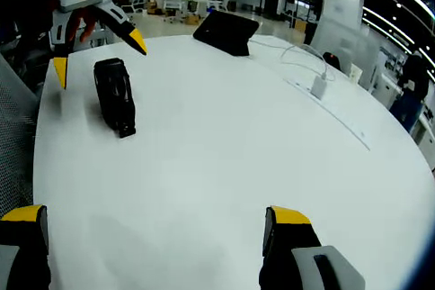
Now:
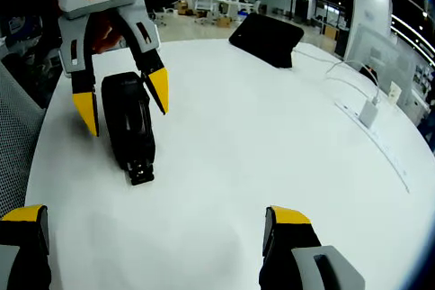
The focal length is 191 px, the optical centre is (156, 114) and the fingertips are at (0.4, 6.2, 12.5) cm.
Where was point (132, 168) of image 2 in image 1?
[119, 125]
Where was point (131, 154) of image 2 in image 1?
[118, 115]
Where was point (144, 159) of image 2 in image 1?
[128, 119]
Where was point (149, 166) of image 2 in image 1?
[132, 124]
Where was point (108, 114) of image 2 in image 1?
[101, 88]
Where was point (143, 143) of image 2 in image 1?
[127, 106]
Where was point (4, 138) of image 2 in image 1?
[3, 127]
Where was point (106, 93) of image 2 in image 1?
[97, 72]
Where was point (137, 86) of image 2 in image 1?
[120, 66]
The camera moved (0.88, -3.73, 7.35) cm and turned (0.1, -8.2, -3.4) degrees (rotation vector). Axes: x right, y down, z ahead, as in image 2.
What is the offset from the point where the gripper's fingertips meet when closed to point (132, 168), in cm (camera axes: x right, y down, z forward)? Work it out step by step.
In image 1: (119, 125)
Lens distortion: small
With the camera's turn undone = (119, 125) rotated by (-0.1, 8.2, 3.4) degrees = (146, 124)
Parallax in y = 124 − 168 = -44 px
Pixels from centre = 124 − 114 = 10 px
Depth = (focal length × move down − pixels from centre × move ahead) ÷ parallax = (191 × (-3.73) − 10 × 7.35) ÷ (-44) = (-712.43 − 73.5) ÷ (-44) = -785.93 ÷ (-44) = 17.9 cm
Right of the camera ≈ -2.3 cm
Down from the camera ≈ 5.3 cm
Offset = (right, down, depth) − fingertips = (-2.3, 5.3, 17.9) − (0.4, 6.2, 12.5) = (-2.7, -0.9, 5.4) cm
Would closing now pinch that exact spot? no
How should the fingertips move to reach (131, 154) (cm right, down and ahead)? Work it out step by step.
In image 1: (118, 115)
Lens distortion: small
With the camera's turn undone = (118, 115) rotated by (-0.1, 8.2, 3.4) degrees = (146, 114)
Parallax in y = 114 − 154 = -40 px
Pixels from centre = 114 − 114 = 0 px
Depth = (focal length × move down − pixels from centre × move ahead) ÷ parallax = (191 × (-3.73) − 0 × 7.35) ÷ (-40) = (-712.43 − 0) ÷ (-40) = -712.43 ÷ (-40) = 17.8 cm
Right of the camera = (x − centre x) × depth ÷ focal length = (131 − 156) × 17.8 ÷ 191 = -2.3 cm
Down from the camera = (y − centre y) × depth ÷ focal length = (154 − 114) × 17.8 ÷ 191 = 3.7 cm
Offset = (right, down, depth) − fingertips = (-2.3, 3.7, 17.8) − (0.4, 6.2, 12.5) = (-2.7, -2.5, 5.3) cm
Would closing now pinch that exact spot? no
